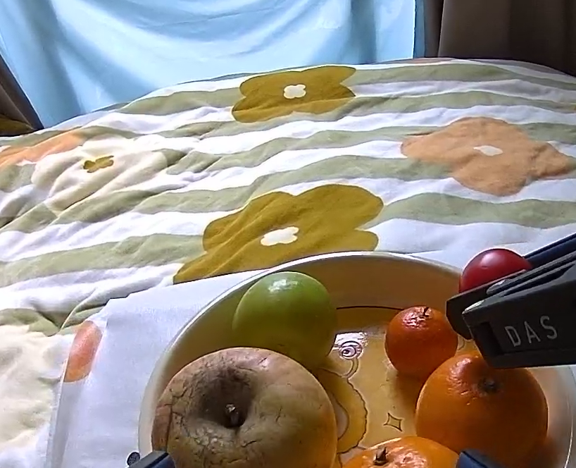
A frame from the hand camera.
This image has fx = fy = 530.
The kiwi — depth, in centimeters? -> I can't tell, because I don't see any kiwi.
Locate the green fruit with one point. -> (286, 309)
Give a pixel on the wrinkled brown apple, and its distance along the optical axis in centimeters. -> (247, 433), 17.2 centimetres
Where in the image do you see a flowered quilt, and how far from the camera (in centimeters)? -> (254, 182), 84.0 centimetres
I'm trying to figure out if the spot at pixel (70, 354) or the cream bowl @ (191, 337) is closer to the camera. Which? -> The cream bowl @ (191, 337).
